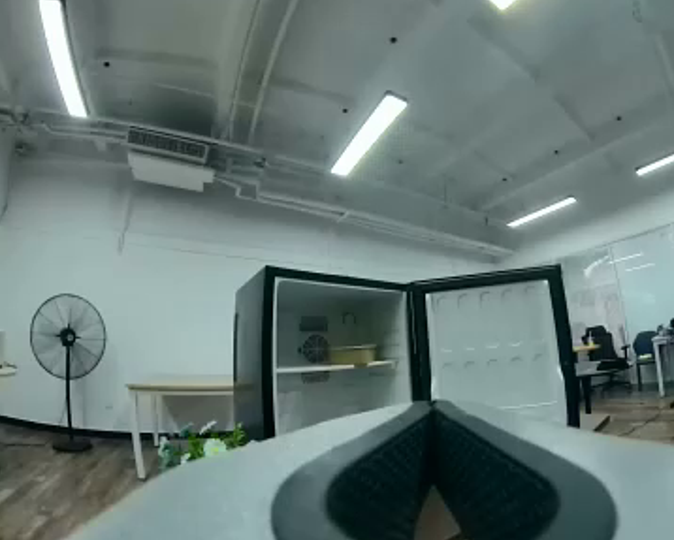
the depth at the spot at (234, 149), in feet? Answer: 10.0 feet.
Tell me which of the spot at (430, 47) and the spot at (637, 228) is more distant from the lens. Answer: The spot at (637, 228).
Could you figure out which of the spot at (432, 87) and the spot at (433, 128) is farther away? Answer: The spot at (433, 128).
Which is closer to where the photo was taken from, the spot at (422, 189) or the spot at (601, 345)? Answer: The spot at (601, 345).
